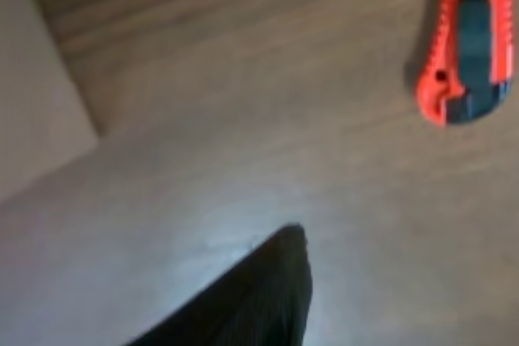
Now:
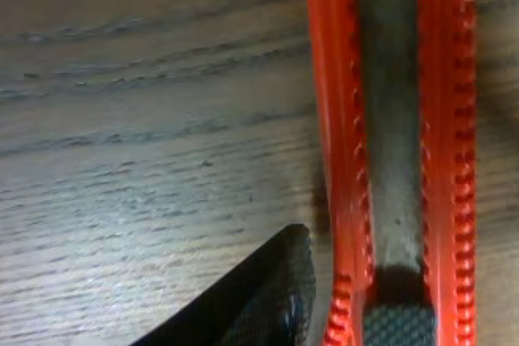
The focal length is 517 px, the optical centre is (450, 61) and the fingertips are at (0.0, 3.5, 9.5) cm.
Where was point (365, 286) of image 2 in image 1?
out of view
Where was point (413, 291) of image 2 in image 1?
out of view
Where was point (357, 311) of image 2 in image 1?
[453, 9]
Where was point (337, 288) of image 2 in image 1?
out of view
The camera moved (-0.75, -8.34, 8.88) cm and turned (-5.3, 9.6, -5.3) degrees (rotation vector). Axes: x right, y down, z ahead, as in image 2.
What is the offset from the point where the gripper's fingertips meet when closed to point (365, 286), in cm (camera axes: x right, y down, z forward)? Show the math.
In image 1: out of view, so can't triangulate
Estimated depth ~ 9.8 cm
Right of the camera = (x - centre x) * depth / focal length = (365 - 450) * 9.8 / 517 = -1.6 cm
Down from the camera = (y - centre y) * depth / focal length = (286 - 61) * 9.8 / 517 = 4.3 cm
From the fingertips = (right, down, depth) - fingertips = (-1.6, 4.3, 9.8) - (0.0, 3.5, 9.5) = (-1.6, 0.8, 0.3) cm
Between the fingers? yes
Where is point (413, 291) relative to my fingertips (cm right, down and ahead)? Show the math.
In image 1: out of view, so can't triangulate
Estimated depth ~ 9.8 cm
Right of the camera = (x - centre x) * depth / focal length = (413 - 450) * 9.8 / 517 = -0.7 cm
Down from the camera = (y - centre y) * depth / focal length = (291 - 61) * 9.8 / 517 = 4.4 cm
From the fingertips = (right, down, depth) - fingertips = (-0.7, 4.4, 9.8) - (0.0, 3.5, 9.5) = (-0.7, 0.9, 0.3) cm
Between the fingers? yes
